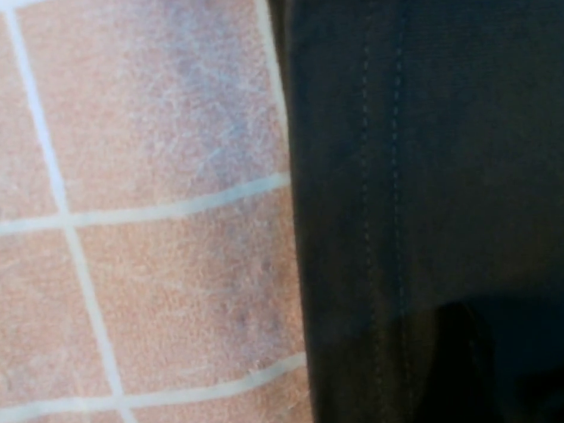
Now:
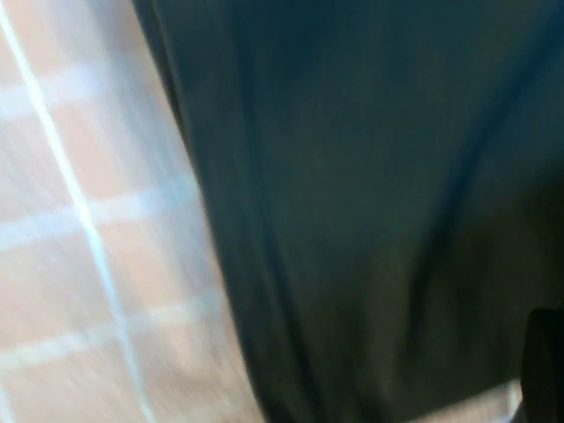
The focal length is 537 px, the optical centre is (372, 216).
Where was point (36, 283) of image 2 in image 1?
out of view
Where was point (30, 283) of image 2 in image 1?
out of view
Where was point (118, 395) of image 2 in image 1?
out of view
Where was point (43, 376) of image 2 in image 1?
out of view
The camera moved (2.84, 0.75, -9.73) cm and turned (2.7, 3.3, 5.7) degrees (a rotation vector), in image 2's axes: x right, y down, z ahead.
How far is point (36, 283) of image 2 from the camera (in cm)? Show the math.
Same point in image 1: out of view, so can't triangulate
Estimated depth: about 19.8 cm
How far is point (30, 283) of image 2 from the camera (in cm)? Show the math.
Same point in image 1: out of view, so can't triangulate
Estimated depth: about 19.7 cm
